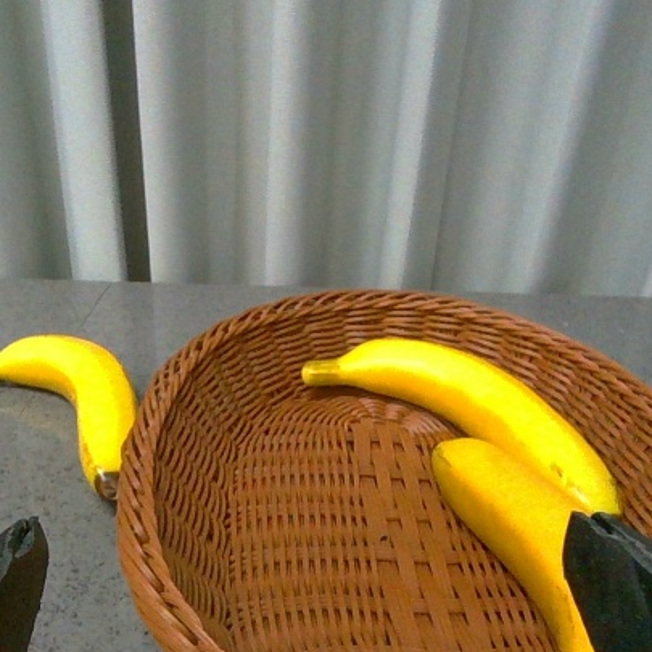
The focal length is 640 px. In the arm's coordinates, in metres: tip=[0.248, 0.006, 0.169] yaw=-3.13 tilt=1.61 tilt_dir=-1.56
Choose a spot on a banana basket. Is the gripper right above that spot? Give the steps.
Banana basket: pixel (309, 585)
Where the gripper would land: below the picture
Offset right in the picture ≈ 0.023 m
Offset up in the picture ≈ 0.133 m
Picture right, in the arm's axes = (cos(yaw), sin(yaw)) = (cos(-3.13), sin(-3.13)) = (-1.000, -0.012)
Picture up, in the arm's axes = (-sin(yaw), cos(yaw)) = (0.012, -1.000)
Move = offset right * picture right + offset up * picture up = 0.023 * (-1.000, -0.012) + 0.133 * (0.012, -1.000) = (-0.021, -0.133) m
Target = tip + move = (0.248, 0.006) + (-0.021, -0.133) = (0.227, -0.127) m
Length of the move = sqrt((-0.021)^2 + (-0.133)^2) = 0.135 m
Lined up (within 0.02 m)? 0.135 >= 0.02, so no
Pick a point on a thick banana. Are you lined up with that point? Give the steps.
Thick banana: pixel (461, 387)
Where the gripper would land: below the picture
Offset right in the picture ≈ 0.120 m
Offset up in the picture ≈ 0.249 m
Picture right, in the arm's axes = (cos(yaw), sin(yaw)) = (cos(-3.13), sin(-3.13)) = (-1.000, -0.012)
Picture up, in the arm's axes = (-sin(yaw), cos(yaw)) = (0.012, -1.000)
Move = offset right * picture right + offset up * picture up = 0.120 * (-1.000, -0.012) + 0.249 * (0.012, -1.000) = (-0.117, -0.250) m
Target = tip + move = (0.248, 0.006) + (-0.117, -0.250) = (0.131, -0.244) m
Length of the move = sqrt((-0.117)^2 + (-0.250)^2) = 0.276 m
Lined up (within 0.02 m)? 0.276 >= 0.02, so no
